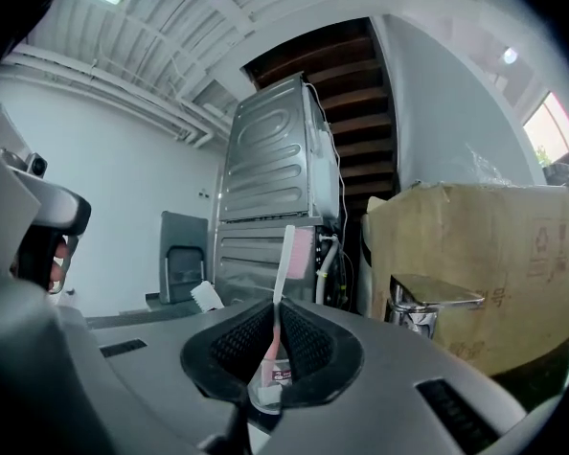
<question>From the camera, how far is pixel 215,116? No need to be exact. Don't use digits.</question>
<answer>one hundred forty-three centimetres</answer>
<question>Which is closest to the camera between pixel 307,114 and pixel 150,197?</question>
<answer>pixel 307,114</answer>
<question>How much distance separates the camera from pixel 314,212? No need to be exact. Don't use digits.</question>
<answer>fifty centimetres</answer>
